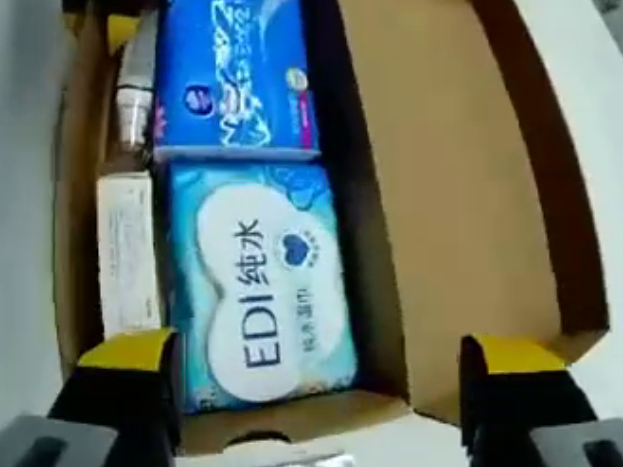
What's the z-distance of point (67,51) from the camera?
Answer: Estimated at 0.242 m.
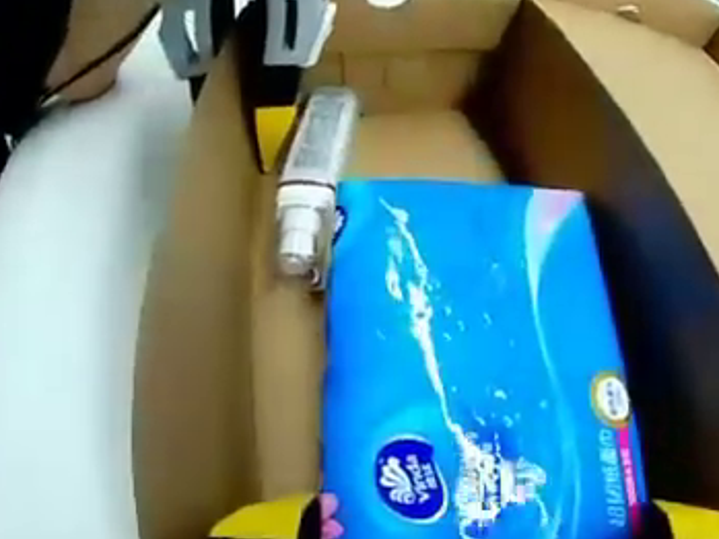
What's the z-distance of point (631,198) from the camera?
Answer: Estimated at 0.133 m.
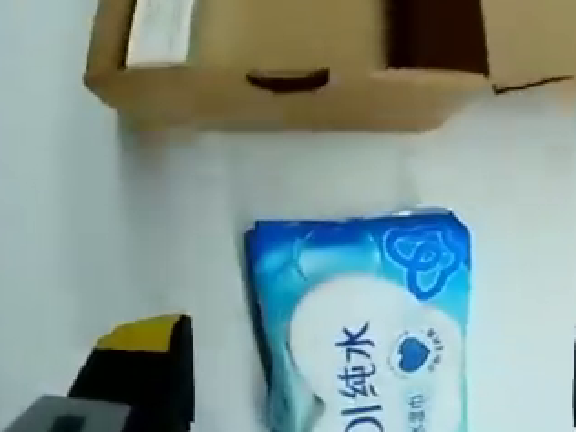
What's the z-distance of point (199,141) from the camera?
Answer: Estimated at 0.212 m.
